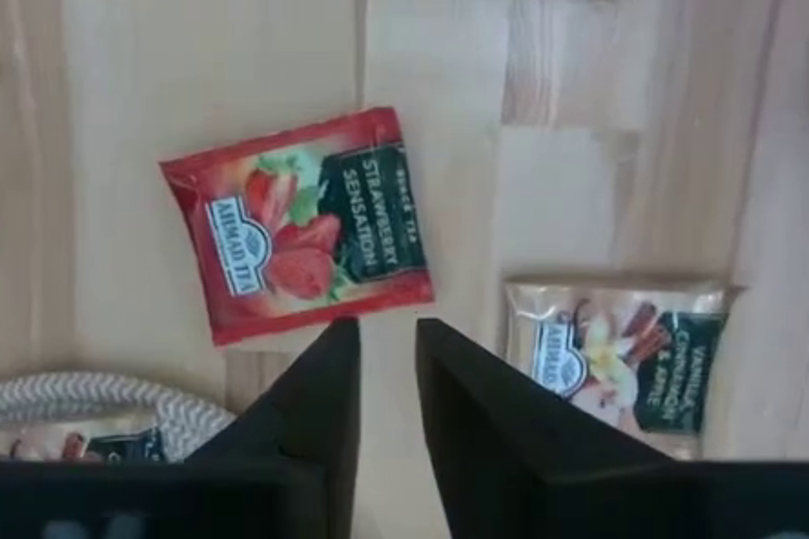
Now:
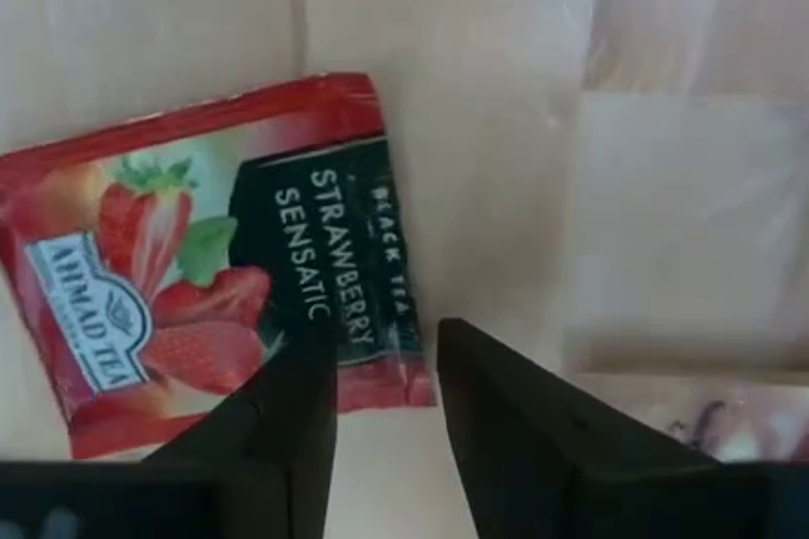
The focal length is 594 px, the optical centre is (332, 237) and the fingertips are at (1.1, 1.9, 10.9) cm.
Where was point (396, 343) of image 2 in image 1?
[410, 262]
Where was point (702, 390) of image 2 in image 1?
[575, 292]
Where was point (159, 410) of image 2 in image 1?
[269, 310]
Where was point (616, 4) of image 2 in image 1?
[516, 79]
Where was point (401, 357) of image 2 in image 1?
[413, 272]
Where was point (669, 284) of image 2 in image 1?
[552, 230]
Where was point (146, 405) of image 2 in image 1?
[261, 306]
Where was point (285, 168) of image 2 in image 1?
[349, 159]
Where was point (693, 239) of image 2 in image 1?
[561, 205]
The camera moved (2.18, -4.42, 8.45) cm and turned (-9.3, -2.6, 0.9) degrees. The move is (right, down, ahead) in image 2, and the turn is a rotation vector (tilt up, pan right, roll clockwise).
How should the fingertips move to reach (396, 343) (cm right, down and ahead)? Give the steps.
Match in image 1: (410, 262)
Lens distortion: small
Without the rotation = (410, 262) rotated by (9.3, 2.6, -0.9) degrees = (438, 164)
Shift in y = 164 - 343 = -179 px
Pixels from centre = 164 - 237 = -73 px
Depth = (focal length * move down - pixels from centre * move ahead) / shift = (594 * (-4.42) - (-73) * 8.45) / (-179) = (-2625.48 - (-616.85)) / (-179) = -2008.63 / (-179) = 11.2 cm
Right of the camera = (x - centre x) * depth / focal length = (396 - 332) * 11.2 / 594 = 1.2 cm
Down from the camera = (y - centre y) * depth / focal length = (343 - 237) * 11.2 / 594 = 2.0 cm
From the fingertips = (right, down, depth) - fingertips = (1.2, 2.0, 11.2) - (1.1, 1.9, 10.9) = (0.1, 0.1, 0.3) cm
Would closing now pinch that exact spot? yes
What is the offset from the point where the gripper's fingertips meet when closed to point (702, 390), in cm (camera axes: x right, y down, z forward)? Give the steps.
Match in image 1: (575, 292)
Lens distortion: small
Without the rotation = (575, 292) rotated by (9.3, 2.6, -0.9) degrees = (607, 191)
Shift in y = 191 - 390 = -199 px
Pixels from centre = 191 - 237 = -46 px
Depth = (focal length * move down - pixels from centre * move ahead) / shift = (594 * (-4.42) - (-46) * 8.45) / (-199) = (-2625.48 - (-388.7)) / (-199) = -2236.78 / (-199) = 11.2 cm
Right of the camera = (x - centre x) * depth / focal length = (702 - 332) * 11.2 / 594 = 7.0 cm
Down from the camera = (y - centre y) * depth / focal length = (390 - 237) * 11.2 / 594 = 2.9 cm
From the fingertips = (right, down, depth) - fingertips = (7.0, 2.9, 11.2) - (1.1, 1.9, 10.9) = (5.9, 1.0, 0.3) cm
Would closing now pinch that exact spot? no
